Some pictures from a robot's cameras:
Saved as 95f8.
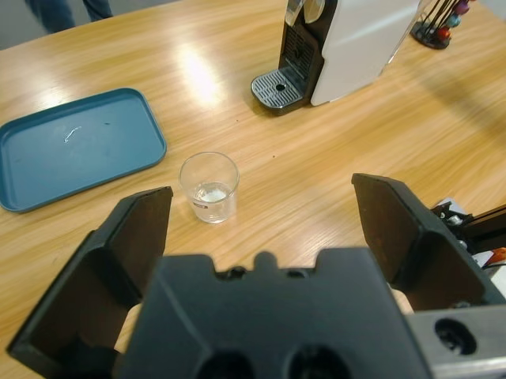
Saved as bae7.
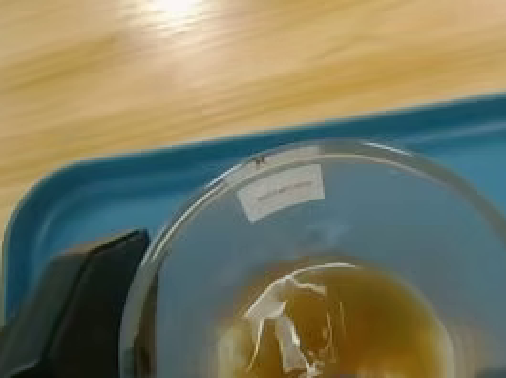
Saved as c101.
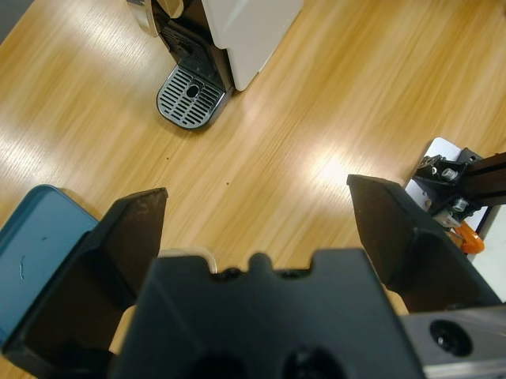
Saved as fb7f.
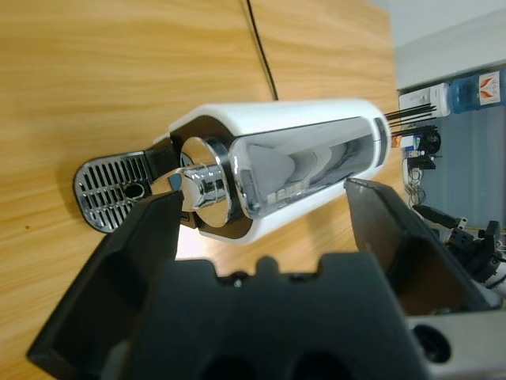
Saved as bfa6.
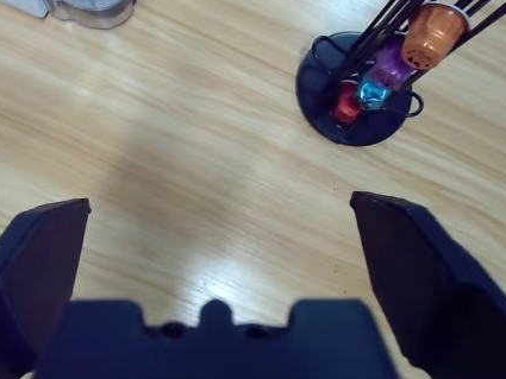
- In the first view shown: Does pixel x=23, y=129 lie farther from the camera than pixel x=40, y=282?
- Yes.
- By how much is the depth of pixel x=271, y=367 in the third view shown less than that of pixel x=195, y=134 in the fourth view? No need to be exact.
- 5 inches.
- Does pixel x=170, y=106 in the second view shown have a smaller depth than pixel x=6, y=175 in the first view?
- Yes.
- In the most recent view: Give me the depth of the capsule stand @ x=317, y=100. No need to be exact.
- 13 inches.
